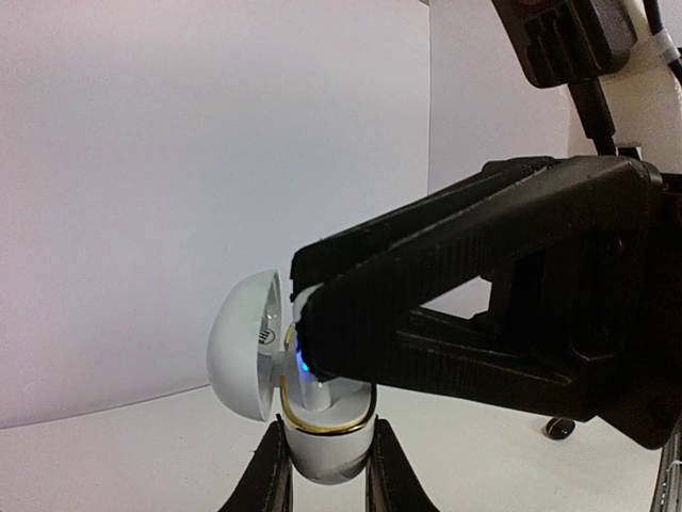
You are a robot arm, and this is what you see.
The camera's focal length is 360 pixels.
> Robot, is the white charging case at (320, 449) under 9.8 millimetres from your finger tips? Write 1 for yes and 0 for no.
0
